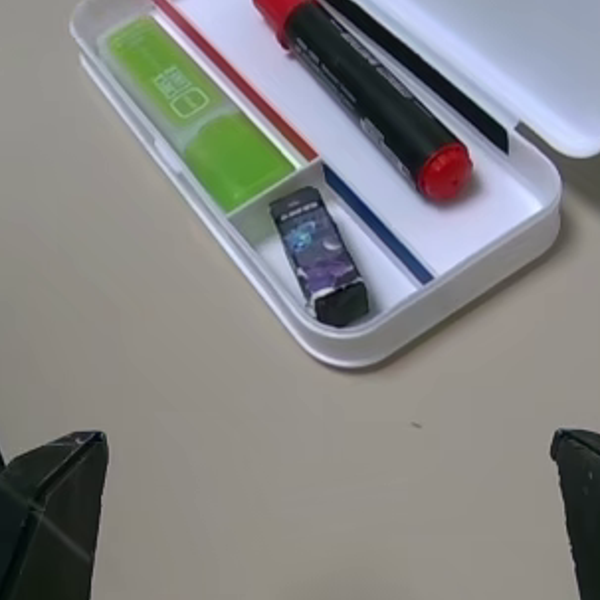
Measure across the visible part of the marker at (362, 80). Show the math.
True span: about 1.6 cm
Edges: (341, 102), (380, 63)
Span in the image = sqrt((380 - 341)^2 + (102 - 63)^2) = 55 px
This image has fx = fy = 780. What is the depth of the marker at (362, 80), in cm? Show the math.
Distance = focal length * true span / span in the image = 780 * 1.6 / 55 = 22.7 cm
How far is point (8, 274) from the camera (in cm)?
25.7
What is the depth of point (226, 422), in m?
0.214
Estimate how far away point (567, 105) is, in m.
0.209
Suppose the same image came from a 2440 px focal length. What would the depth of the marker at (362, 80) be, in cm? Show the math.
Distance = focal length * true span / span in the image = 2440 * 1.6 / 55 = 71.0 cm
